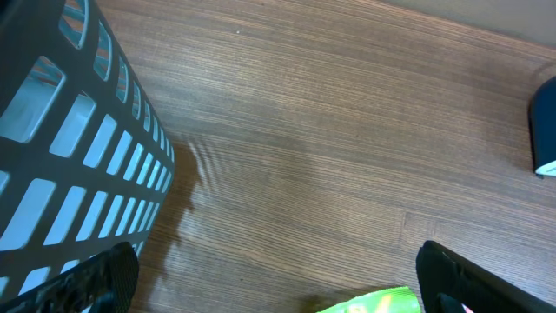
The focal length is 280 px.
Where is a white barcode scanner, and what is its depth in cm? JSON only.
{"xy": [543, 103], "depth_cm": 34.0}
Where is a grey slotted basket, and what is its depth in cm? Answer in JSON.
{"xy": [88, 166], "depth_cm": 13.6}
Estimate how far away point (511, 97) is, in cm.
37.4
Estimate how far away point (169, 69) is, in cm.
35.8
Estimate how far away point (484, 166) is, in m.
0.347
